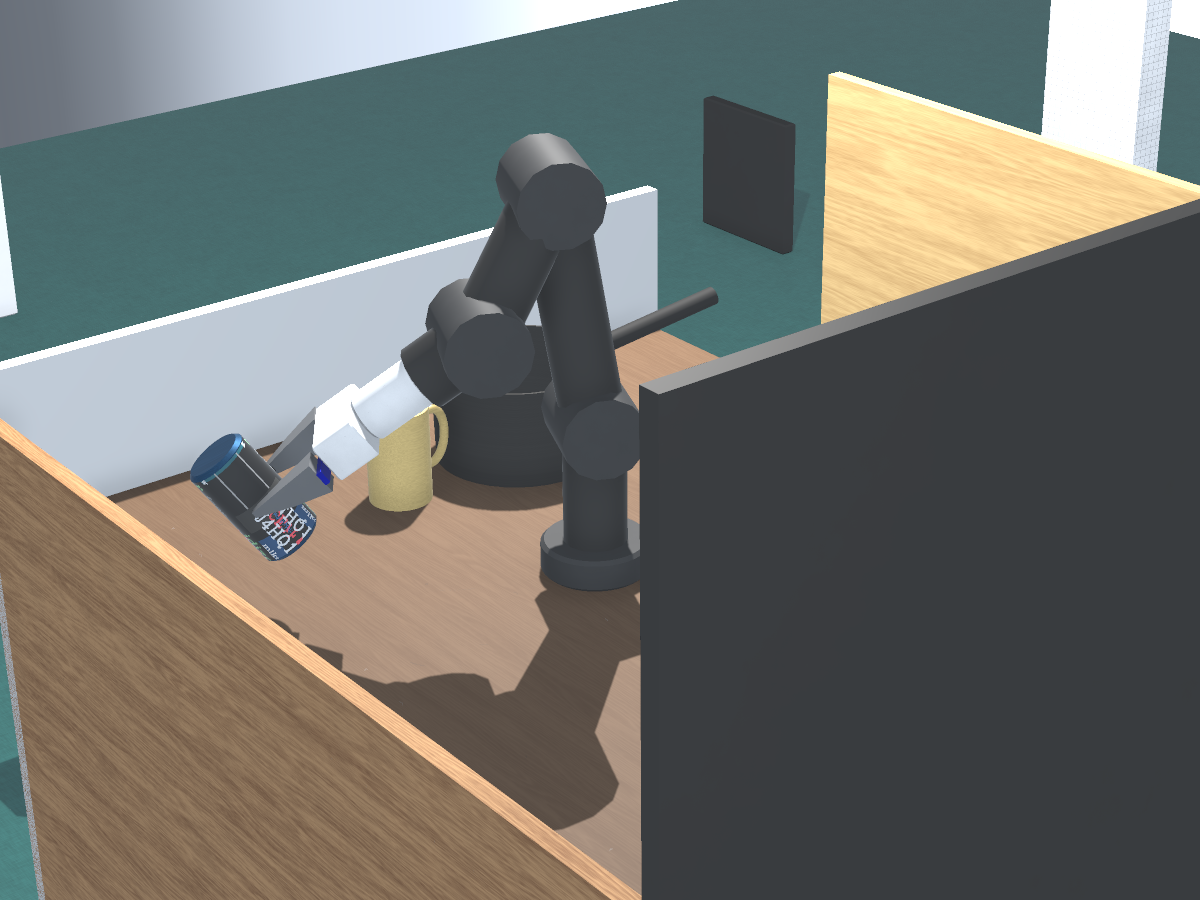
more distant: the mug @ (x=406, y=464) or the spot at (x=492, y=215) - the spot at (x=492, y=215)
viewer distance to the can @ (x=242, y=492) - 7.5 feet
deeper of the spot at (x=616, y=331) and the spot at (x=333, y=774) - the spot at (x=616, y=331)
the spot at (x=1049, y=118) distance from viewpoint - 14.4 feet
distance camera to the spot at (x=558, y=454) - 8.6 feet
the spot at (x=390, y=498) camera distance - 8.5 feet
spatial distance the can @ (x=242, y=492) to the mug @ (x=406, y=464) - 1.0 feet
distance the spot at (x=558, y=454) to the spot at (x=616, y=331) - 0.6 feet
